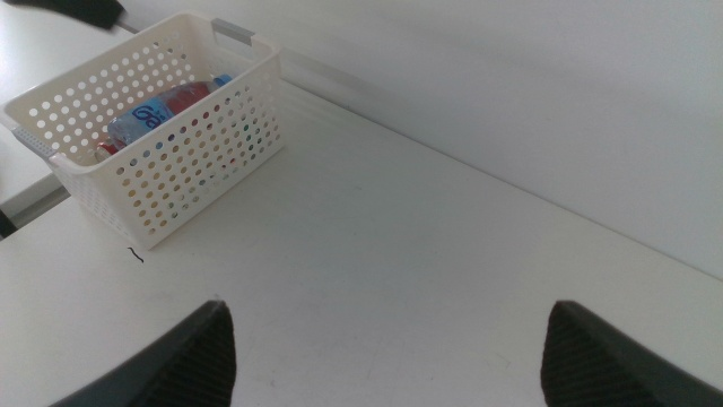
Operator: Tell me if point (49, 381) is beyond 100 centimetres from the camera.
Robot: no
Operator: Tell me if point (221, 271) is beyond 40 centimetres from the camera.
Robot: yes
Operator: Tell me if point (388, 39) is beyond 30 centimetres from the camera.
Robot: yes
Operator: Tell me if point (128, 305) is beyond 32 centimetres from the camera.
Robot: yes
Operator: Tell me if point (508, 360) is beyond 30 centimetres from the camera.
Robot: yes
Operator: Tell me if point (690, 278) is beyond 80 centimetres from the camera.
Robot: no
